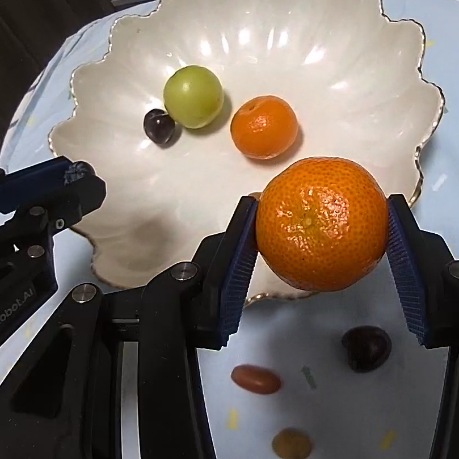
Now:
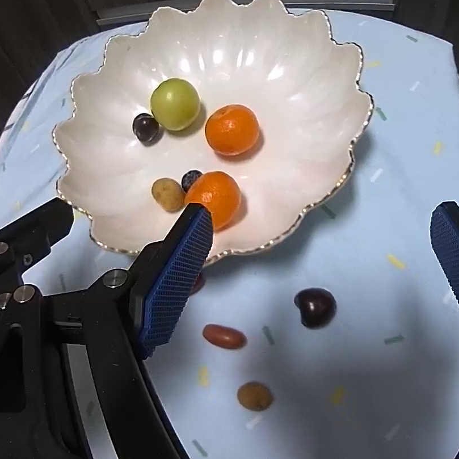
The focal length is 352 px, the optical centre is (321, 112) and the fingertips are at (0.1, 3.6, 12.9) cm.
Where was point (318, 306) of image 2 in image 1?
[371, 348]
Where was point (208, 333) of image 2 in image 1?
[237, 377]
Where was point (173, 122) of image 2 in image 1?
[191, 119]
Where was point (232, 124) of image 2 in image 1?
[265, 121]
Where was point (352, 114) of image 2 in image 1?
[415, 109]
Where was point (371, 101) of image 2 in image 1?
[441, 96]
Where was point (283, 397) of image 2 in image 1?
[324, 444]
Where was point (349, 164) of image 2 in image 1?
[417, 179]
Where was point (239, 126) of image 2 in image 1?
[274, 123]
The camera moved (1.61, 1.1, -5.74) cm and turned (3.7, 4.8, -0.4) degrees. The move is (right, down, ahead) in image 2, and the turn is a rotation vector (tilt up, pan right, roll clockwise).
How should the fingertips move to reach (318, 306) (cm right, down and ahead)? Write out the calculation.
In image 1: (371, 348)
Lens distortion: too large to triangulate
Depth by eye ≈ 21.3 cm
Right of the camera ≈ -0.2 cm
Down from the camera ≈ 13.2 cm
From the fingertips = (right, down, depth) − fingertips = (-0.2, 13.2, 21.3) − (0.1, 3.6, 12.9) = (-0.3, 9.6, 8.4) cm
Is that point where the fingertips would close? no
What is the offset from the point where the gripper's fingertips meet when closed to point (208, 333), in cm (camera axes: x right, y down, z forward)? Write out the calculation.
In image 1: (237, 377)
Lens distortion: too large to triangulate
Depth by eye ≈ 20.7 cm
Right of the camera ≈ -8.1 cm
Down from the camera ≈ 15.9 cm
From the fingertips = (right, down, depth) − fingertips = (-8.1, 15.9, 20.7) − (0.1, 3.6, 12.9) = (-8.2, 12.3, 7.8) cm
Is that point where the fingertips would close? no
